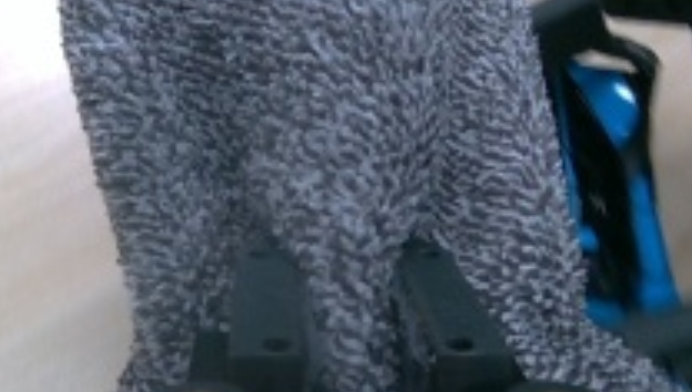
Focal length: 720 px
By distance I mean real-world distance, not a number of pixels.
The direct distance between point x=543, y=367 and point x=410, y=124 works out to 0.034 meters.
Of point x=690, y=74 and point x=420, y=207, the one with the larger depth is point x=690, y=74.
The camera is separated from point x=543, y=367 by 0.090 meters.
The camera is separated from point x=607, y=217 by 0.201 meters.
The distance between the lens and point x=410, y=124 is 0.090 meters.
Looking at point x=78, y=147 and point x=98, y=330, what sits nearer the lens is point x=98, y=330.
